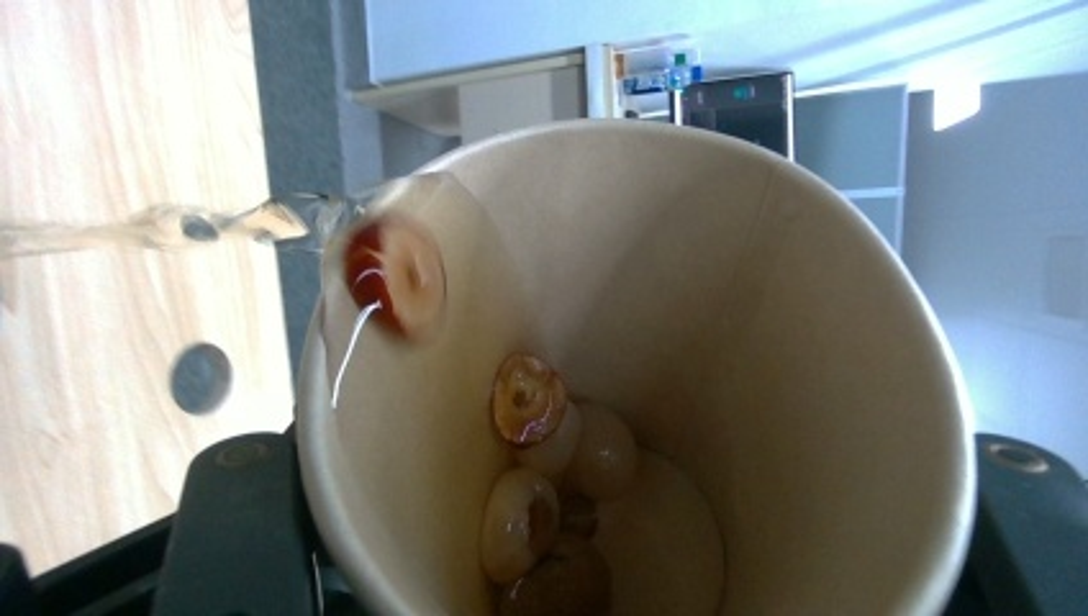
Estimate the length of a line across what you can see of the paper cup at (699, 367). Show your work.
Real size ~ 8.0 cm
Endpoints: (304, 367), (955, 367)
Size in pixels = 955 - 304 = 651 px
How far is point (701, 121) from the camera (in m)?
1.709
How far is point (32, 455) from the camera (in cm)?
28.6
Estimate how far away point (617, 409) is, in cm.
16.0
